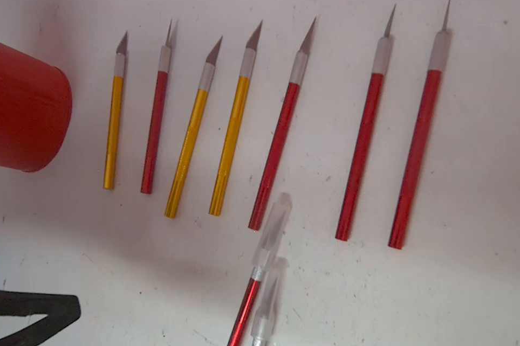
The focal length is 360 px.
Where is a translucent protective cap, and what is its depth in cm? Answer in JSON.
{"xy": [274, 227], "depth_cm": 23.6}
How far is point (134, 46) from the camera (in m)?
0.328
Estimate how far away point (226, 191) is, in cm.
26.2
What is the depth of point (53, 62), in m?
0.383
